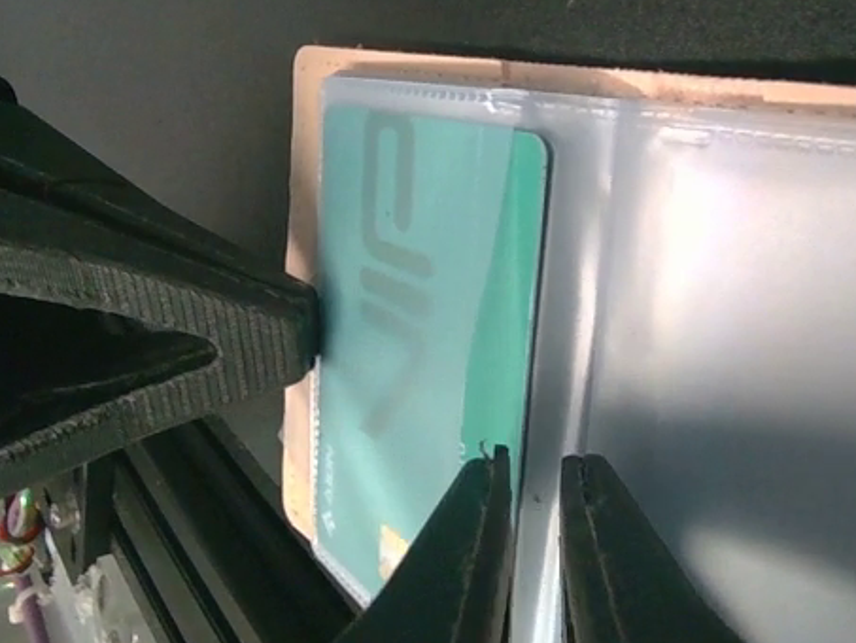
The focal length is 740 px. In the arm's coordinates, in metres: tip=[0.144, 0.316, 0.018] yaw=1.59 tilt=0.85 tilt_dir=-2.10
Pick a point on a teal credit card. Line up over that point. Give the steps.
Teal credit card: at (431, 199)
Where the gripper would land: (553, 488)
Error right in the image ~ -0.022 m
Error up in the image ~ 0.038 m
Image right, in the arm's axes = (cos(yaw), sin(yaw)) = (cos(1.59), sin(1.59)) = (-0.019, 1.000)
Image up, in the arm's axes = (-sin(yaw), cos(yaw)) = (-1.000, -0.019)
Move = error right * image right + error up * image up = -0.022 * (-0.019, 1.000) + 0.038 * (-1.000, -0.019) = (-0.038, -0.023) m
New position = tip + move = (0.144, 0.316) + (-0.038, -0.023) = (0.106, 0.293) m
Length of the move = sqrt((-0.038)**2 + (-0.023)**2) = 0.044 m
Lined up before the move (within 0.02 m)? 0.044 >= 0.02, so no
